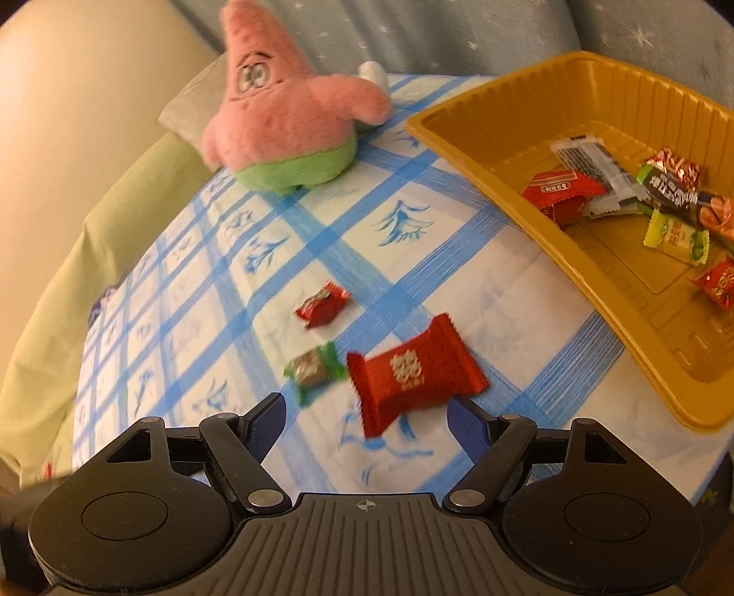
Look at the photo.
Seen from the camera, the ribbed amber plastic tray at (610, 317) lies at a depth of 10 cm.
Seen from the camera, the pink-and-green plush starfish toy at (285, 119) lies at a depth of 29 cm.
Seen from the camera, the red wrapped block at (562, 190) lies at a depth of 16 cm.
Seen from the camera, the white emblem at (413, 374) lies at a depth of 17 cm.
